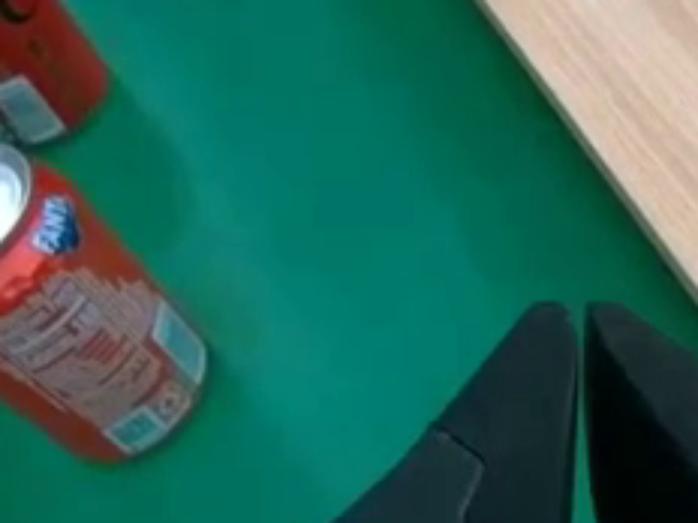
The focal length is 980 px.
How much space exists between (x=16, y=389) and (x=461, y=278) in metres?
0.162

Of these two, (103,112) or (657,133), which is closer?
(657,133)

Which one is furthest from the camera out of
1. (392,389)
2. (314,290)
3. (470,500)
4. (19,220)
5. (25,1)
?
(25,1)

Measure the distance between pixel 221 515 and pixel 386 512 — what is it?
1.029 ft

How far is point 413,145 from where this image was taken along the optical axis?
0.436 m

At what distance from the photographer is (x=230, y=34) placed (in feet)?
1.703

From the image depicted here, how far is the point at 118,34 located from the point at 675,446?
0.517m

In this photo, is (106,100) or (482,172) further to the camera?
(106,100)

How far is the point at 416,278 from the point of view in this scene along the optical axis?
1.296 feet

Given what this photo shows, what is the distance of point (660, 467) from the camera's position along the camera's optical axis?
7.4 cm

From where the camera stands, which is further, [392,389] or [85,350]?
[392,389]

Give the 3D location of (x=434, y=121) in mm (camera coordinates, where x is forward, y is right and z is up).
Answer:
(440, 40, 63)

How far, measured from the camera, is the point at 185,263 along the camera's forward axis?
439mm

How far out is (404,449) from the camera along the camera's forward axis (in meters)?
0.356

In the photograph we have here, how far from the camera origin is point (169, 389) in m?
0.374

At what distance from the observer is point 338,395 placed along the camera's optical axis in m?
0.377

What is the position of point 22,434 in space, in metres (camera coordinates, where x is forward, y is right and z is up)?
(0.415, -0.126, -0.067)

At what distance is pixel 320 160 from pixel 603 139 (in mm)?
143

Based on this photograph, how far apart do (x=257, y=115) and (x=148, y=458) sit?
171mm

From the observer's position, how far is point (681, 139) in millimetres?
338

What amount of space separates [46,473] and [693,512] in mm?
365

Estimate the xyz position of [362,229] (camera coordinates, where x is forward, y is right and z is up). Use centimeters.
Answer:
(41.8, 0.7, 1.4)

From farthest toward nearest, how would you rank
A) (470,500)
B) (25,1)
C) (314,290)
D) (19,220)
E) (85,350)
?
(25,1) → (314,290) → (85,350) → (19,220) → (470,500)
